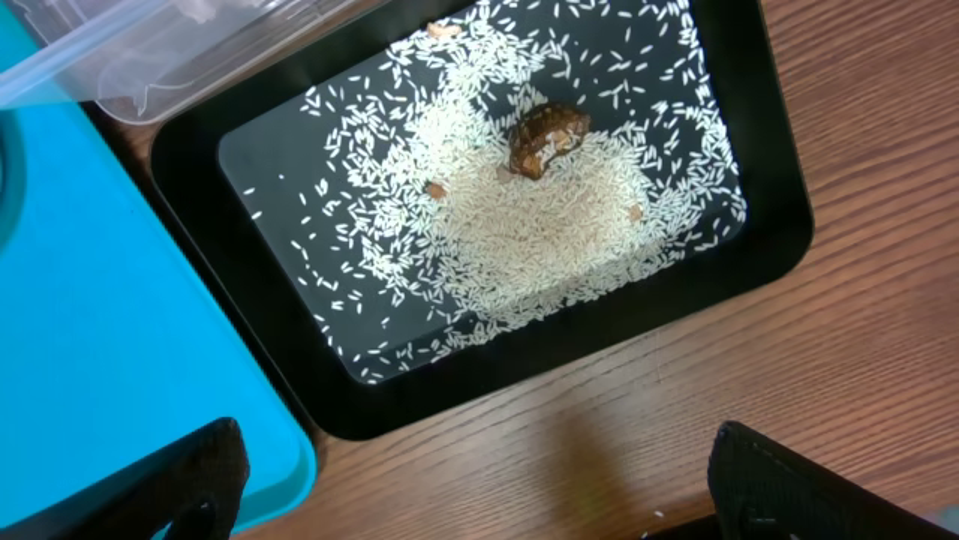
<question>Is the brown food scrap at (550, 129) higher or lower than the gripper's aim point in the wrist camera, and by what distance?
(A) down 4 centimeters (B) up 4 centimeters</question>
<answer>B</answer>
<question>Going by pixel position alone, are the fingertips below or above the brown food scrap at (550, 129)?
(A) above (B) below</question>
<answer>B</answer>
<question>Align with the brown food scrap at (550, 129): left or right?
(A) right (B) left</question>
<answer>A</answer>
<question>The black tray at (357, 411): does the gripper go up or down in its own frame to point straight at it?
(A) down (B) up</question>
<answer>A</answer>
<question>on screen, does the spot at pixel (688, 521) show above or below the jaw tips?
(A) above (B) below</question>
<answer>B</answer>
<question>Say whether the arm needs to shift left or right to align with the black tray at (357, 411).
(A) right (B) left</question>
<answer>B</answer>
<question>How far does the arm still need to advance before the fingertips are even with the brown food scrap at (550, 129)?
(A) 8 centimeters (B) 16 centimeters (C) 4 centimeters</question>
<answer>B</answer>
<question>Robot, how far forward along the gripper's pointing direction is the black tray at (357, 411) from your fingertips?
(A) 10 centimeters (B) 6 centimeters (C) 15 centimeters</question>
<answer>C</answer>
